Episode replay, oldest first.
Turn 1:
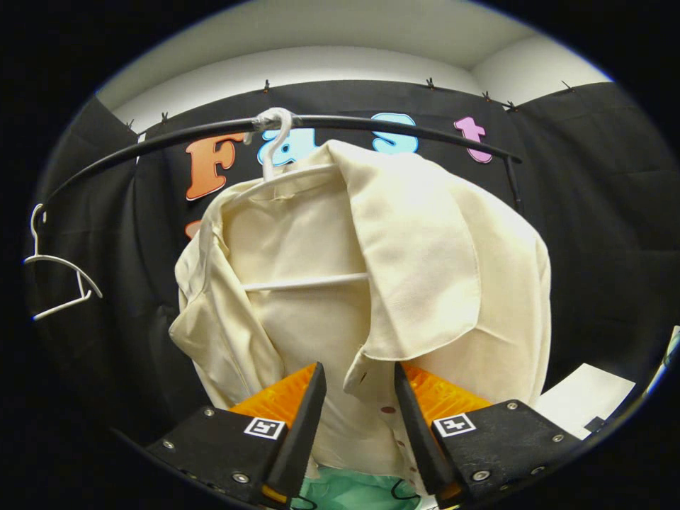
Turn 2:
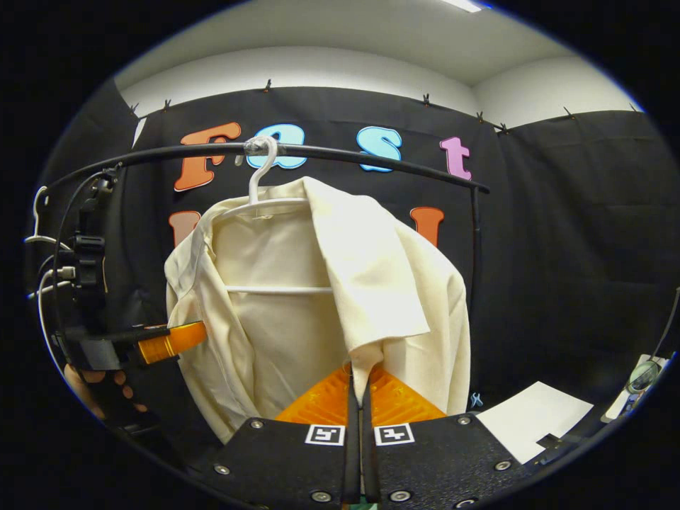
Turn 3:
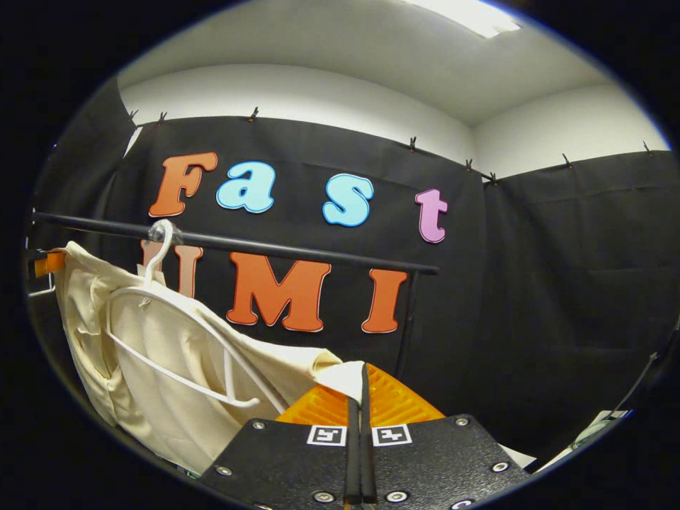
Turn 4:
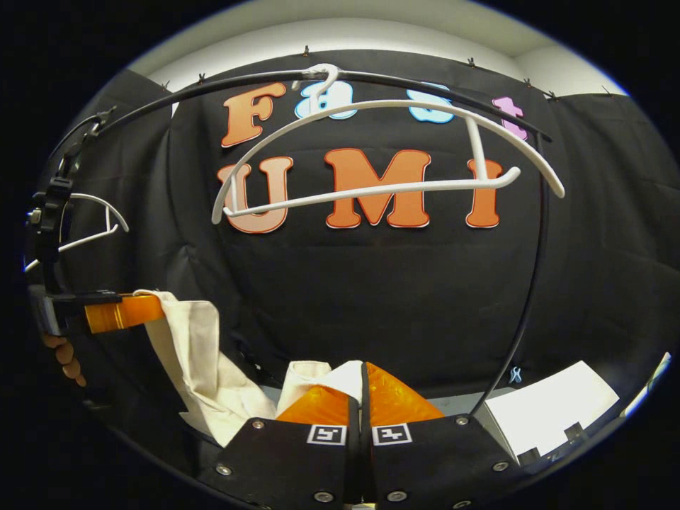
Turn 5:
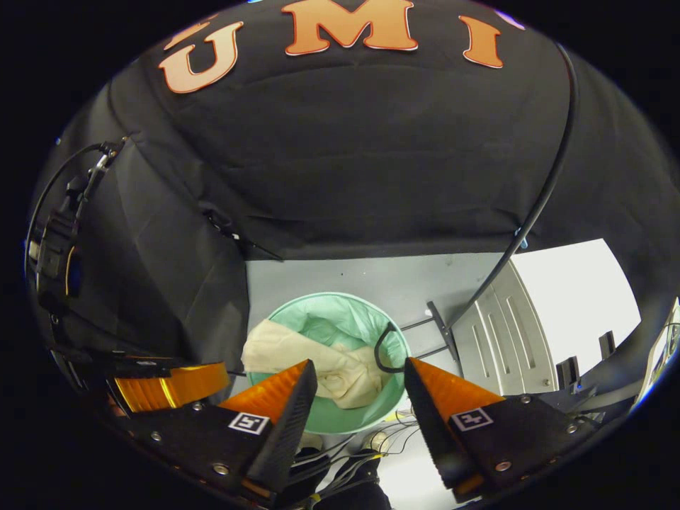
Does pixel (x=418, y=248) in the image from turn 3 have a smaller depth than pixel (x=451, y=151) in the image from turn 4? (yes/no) no
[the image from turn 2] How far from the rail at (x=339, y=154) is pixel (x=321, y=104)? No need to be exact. 83 centimeters
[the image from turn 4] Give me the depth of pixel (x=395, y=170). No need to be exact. 73 centimeters
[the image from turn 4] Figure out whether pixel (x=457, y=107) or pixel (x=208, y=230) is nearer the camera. pixel (x=457, y=107)
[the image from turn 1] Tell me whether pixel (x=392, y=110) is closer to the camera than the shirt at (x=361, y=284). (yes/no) no
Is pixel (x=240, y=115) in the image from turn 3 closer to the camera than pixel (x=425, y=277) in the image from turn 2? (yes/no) no
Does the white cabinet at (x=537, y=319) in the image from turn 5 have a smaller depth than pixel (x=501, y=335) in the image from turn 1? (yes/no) no
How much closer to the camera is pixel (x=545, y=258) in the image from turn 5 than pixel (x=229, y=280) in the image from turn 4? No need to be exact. 62 centimeters
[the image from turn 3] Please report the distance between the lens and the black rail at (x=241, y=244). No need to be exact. 27 centimeters
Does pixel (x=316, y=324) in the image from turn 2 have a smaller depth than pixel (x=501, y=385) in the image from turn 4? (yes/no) yes
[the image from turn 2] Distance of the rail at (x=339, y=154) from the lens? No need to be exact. 27 centimeters
